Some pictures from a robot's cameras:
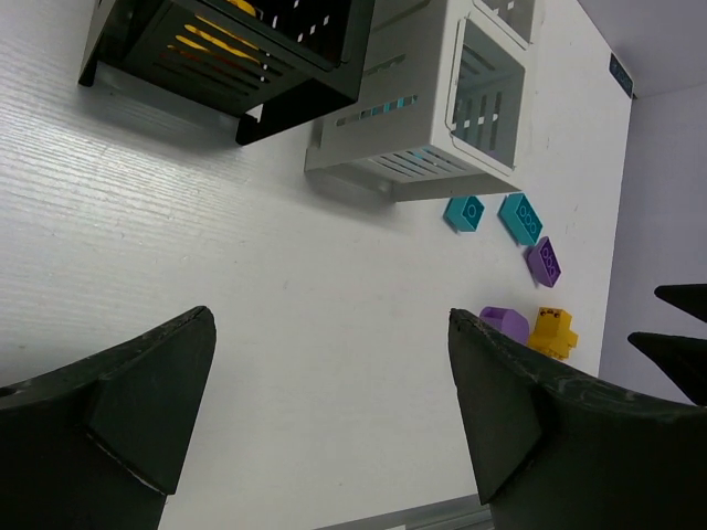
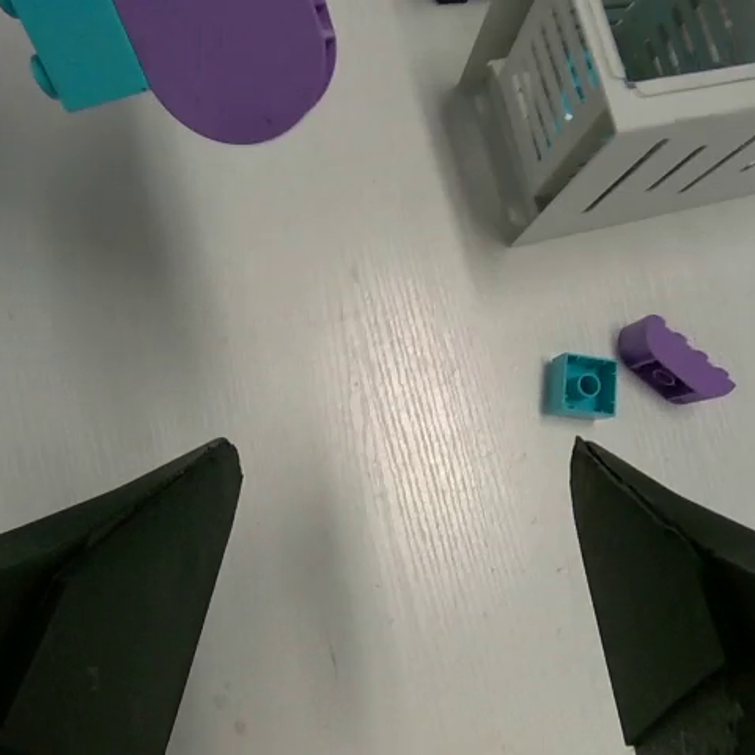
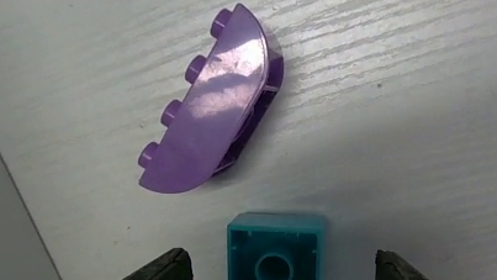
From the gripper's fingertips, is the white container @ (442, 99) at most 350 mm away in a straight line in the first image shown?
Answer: Yes.
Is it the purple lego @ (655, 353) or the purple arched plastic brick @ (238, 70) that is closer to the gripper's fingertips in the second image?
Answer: purple arched plastic brick
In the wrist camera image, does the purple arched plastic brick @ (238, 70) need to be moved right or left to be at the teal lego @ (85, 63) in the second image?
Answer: left
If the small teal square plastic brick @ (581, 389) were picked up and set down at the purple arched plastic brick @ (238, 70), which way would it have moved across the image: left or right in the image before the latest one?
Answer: left
